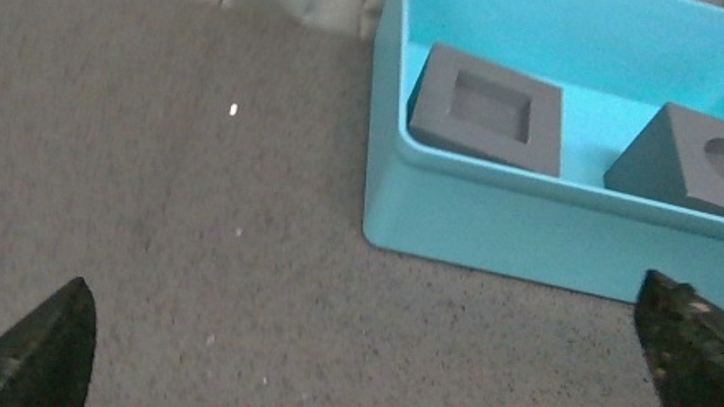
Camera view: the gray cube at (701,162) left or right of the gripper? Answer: Right.
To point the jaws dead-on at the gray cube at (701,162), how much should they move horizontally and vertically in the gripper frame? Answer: Right by 245 mm, down by 131 mm.
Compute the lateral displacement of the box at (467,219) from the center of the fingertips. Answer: Right by 88 mm.
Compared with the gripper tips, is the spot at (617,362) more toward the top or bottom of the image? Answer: Bottom.
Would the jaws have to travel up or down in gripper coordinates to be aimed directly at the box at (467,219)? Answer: Down.
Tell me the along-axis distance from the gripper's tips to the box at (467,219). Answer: 232 mm.
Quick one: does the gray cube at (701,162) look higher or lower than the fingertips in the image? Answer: Higher.
